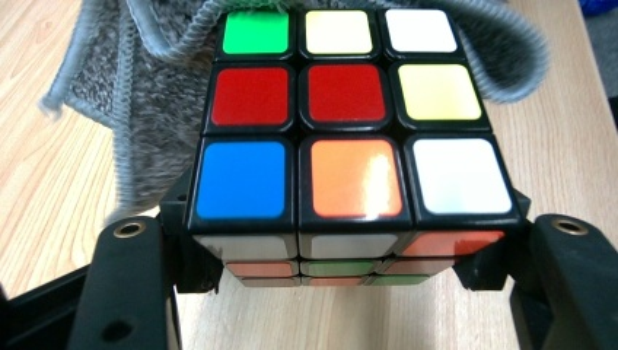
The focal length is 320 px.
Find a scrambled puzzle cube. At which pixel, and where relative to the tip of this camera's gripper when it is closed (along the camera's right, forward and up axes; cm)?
(350, 137), offset (-0.1, -4.0, 1.5)

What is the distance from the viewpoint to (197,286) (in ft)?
0.27

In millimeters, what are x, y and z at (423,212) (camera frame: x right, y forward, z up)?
(23, 63, -8)

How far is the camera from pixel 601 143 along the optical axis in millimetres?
163

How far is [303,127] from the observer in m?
0.07

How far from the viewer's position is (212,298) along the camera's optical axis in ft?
0.51

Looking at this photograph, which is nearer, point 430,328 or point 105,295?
point 105,295

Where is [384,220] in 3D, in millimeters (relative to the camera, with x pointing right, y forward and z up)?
(15, 63, -9)

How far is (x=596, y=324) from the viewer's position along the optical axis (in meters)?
0.05

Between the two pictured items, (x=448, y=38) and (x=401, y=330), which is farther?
(x=401, y=330)

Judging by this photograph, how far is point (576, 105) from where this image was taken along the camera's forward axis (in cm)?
17.5

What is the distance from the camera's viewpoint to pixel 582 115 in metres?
0.17

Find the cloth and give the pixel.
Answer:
[139,94]

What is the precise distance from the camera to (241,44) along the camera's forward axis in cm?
8.3

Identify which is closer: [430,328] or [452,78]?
[452,78]

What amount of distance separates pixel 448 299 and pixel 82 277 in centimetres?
13.7

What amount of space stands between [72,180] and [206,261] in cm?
17.2

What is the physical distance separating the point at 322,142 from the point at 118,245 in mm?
49
